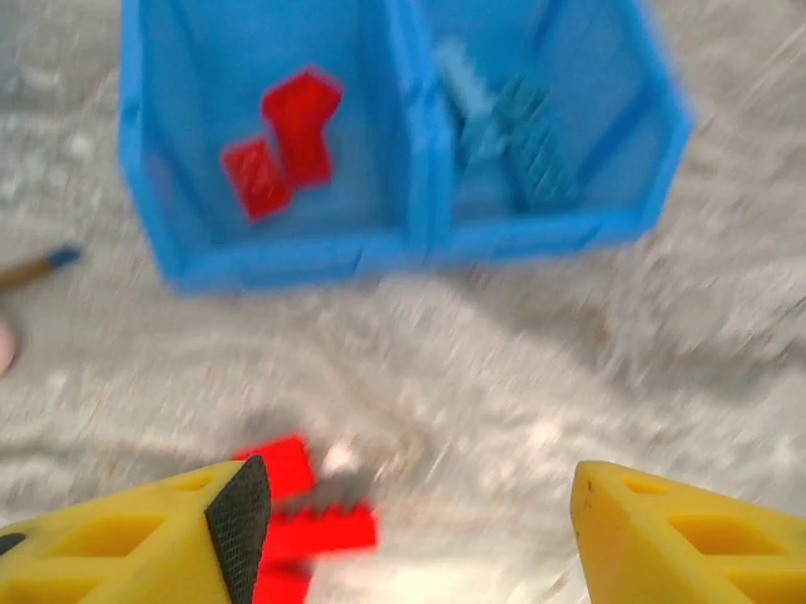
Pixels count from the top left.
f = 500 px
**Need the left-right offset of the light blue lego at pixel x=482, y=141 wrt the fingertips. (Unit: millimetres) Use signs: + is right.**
49

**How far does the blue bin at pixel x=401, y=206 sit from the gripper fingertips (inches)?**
9.0

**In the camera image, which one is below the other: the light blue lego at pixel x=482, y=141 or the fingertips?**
the fingertips

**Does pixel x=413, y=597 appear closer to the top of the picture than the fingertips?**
no

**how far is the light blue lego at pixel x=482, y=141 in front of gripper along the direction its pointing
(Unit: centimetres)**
30.9

